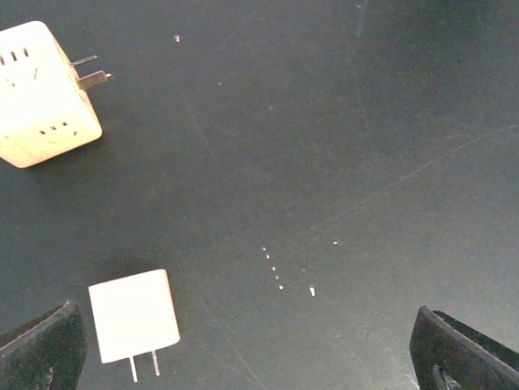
I can touch the white plug with my fingertips by moving 0.119 metres to the left, 0.040 metres up and 0.116 metres forward.
